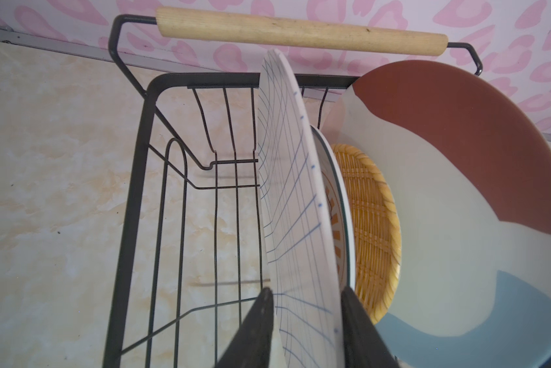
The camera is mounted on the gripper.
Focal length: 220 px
The along-axis distance from the fingertips to the large colour-blocked plate near (484, 307) works out to 2.9 cm.
Seen from the wrist camera, the large colour-blocked plate near (484, 307) is offset from the fingertips by 11.9 cm right.
The forward distance from the fingertips along the gripper's pointing direction to the yellow woven-look plate near (371, 201) is 10.5 cm.
Seen from the wrist camera, the large colour-blocked plate near (484, 307) sits off the gripper axis vertically, at 4.9 cm down.
Relative to the jaws, the side-to-side position of the yellow woven-look plate near (371, 201) is 6.2 cm right.
